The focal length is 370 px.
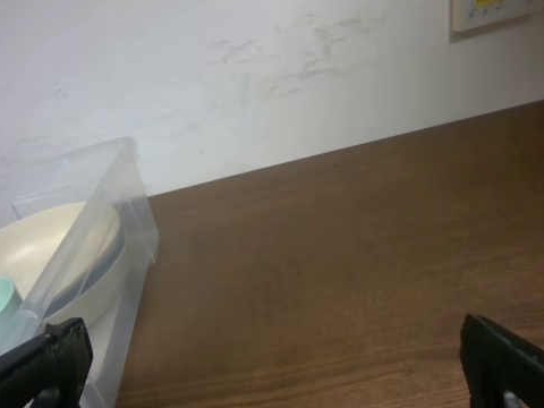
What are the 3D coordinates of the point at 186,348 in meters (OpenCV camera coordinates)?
(-0.076, 0.128, 0.325)

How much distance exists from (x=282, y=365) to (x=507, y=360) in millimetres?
235

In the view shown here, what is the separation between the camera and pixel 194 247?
0.466 metres

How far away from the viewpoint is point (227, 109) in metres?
0.584

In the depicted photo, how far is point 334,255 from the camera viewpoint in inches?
15.37

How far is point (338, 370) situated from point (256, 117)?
42.1 cm

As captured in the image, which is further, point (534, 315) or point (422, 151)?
point (422, 151)

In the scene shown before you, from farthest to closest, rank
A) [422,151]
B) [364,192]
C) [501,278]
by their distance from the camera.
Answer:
[422,151] > [364,192] > [501,278]

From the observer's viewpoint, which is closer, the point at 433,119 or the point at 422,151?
the point at 422,151

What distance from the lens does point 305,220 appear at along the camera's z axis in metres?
0.463

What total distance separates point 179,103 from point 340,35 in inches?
10.45

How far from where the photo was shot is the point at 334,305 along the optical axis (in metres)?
0.330

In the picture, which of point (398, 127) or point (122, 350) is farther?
point (398, 127)

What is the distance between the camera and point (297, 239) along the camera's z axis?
0.430 metres

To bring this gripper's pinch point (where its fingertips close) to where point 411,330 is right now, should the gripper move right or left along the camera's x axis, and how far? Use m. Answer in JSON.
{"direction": "right", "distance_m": 0.112}

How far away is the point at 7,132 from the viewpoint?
568 millimetres

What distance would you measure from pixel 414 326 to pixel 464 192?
215mm

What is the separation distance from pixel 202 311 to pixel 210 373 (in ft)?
0.247

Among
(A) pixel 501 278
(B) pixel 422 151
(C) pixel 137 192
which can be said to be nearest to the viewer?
(A) pixel 501 278

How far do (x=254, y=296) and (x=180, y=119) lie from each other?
1.119 feet

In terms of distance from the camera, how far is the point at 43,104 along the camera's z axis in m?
0.555

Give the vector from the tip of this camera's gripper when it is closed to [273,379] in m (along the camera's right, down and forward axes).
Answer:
(0.003, 0.099, 0.185)

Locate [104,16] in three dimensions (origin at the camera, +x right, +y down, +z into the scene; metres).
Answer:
(-0.234, -0.263, 0.507)

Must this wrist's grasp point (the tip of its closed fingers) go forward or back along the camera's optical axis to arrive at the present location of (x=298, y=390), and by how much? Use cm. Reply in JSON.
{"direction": "forward", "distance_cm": 17.3}

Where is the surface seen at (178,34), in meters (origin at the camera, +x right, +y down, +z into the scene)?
(-0.135, -0.245, 0.526)

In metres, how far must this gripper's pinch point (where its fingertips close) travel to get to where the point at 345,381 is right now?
0.202

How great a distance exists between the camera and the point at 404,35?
555 mm
